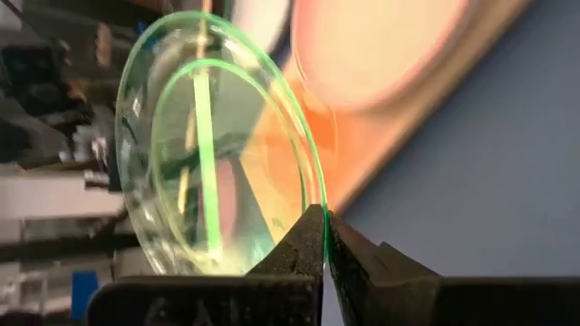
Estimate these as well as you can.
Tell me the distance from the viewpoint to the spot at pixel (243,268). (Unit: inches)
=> 6.2 in.
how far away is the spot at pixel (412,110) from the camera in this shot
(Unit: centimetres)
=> 24.7 cm.
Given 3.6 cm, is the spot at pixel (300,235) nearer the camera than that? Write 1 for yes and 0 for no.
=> 0
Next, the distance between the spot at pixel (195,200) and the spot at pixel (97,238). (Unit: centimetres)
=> 59.1 cm.
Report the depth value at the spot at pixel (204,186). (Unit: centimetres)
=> 17.6 cm.
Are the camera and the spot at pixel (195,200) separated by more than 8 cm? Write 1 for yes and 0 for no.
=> 1
